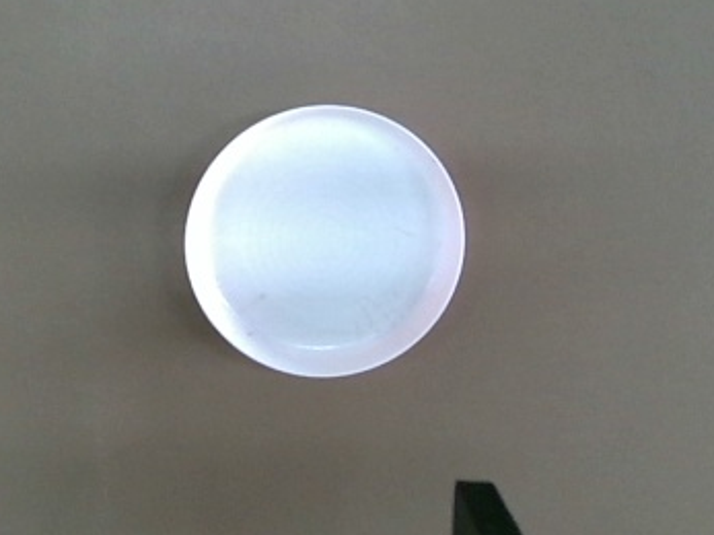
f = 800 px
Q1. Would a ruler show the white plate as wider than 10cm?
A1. Yes.

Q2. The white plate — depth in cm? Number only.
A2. 54.2

